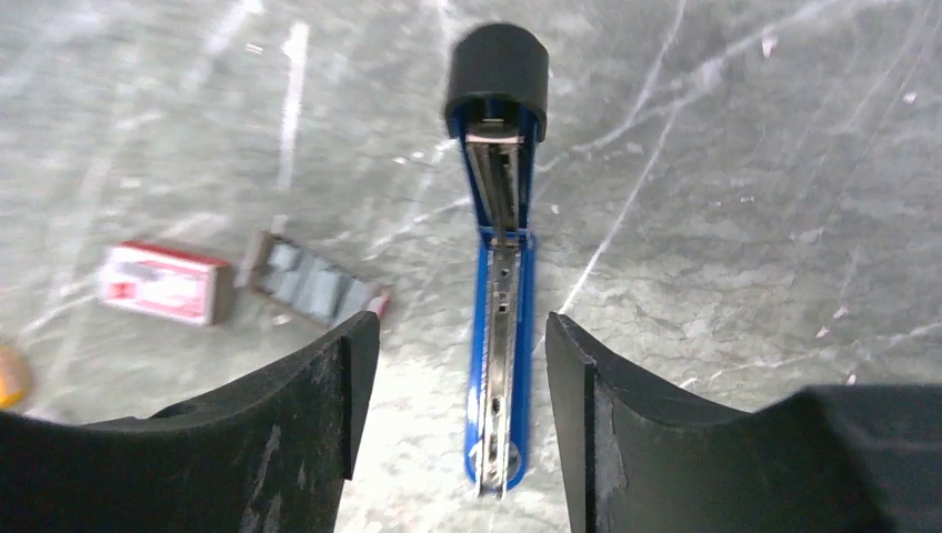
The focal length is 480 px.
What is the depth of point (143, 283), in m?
0.287
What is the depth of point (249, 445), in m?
0.069
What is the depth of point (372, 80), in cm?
27.9
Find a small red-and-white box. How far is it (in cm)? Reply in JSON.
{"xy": [164, 282], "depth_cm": 28.5}
